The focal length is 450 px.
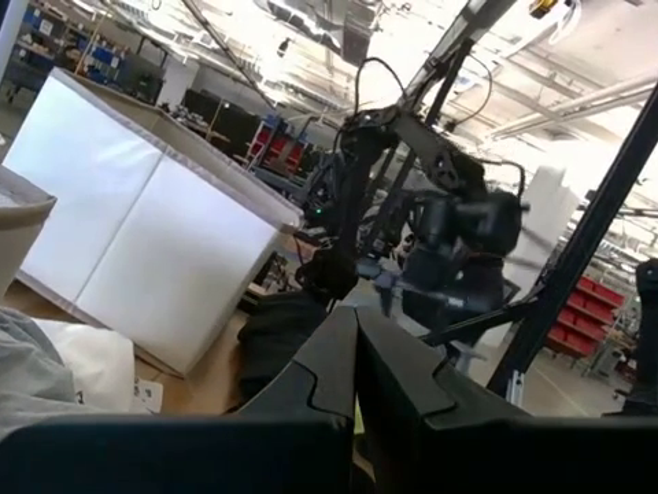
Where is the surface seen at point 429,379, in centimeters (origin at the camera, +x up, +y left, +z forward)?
(-2.0, -1.5, 6.8)

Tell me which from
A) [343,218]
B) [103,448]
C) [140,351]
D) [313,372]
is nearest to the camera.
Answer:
[103,448]

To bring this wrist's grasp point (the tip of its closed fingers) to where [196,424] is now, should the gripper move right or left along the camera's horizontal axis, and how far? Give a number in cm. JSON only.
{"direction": "left", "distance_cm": 1.8}

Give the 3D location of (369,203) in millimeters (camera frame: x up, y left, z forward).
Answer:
(78, -73, 808)

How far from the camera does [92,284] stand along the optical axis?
0.47 m

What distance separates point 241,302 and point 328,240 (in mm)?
188

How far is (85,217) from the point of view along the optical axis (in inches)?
18.09

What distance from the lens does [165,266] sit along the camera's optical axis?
46.6 cm

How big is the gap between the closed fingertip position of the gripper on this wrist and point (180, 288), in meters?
0.40

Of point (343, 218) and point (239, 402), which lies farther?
point (343, 218)

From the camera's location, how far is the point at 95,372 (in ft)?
1.20

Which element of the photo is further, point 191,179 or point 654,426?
point 191,179

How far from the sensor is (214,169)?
0.75 m

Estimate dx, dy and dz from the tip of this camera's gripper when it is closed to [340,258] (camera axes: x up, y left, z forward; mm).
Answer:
(0, -12, 646)

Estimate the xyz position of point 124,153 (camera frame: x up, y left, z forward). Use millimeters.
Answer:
(96, 209, 448)

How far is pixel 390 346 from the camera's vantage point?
0.08m

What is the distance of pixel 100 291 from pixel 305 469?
0.50 meters

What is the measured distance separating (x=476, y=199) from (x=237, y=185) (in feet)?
1.27

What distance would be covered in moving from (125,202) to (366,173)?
447 mm

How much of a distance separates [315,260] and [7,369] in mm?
525

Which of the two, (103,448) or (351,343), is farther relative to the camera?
(351,343)

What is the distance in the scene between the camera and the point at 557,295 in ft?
2.50

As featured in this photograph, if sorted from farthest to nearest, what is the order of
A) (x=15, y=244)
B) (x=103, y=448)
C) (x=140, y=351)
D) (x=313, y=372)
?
(x=140, y=351)
(x=15, y=244)
(x=313, y=372)
(x=103, y=448)

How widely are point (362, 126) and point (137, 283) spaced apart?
19.12 inches

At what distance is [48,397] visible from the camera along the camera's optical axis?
11.18 inches

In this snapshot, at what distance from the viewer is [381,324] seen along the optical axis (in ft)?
0.31

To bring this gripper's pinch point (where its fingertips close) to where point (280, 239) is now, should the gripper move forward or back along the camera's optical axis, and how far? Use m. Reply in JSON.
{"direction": "forward", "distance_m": 0.372}
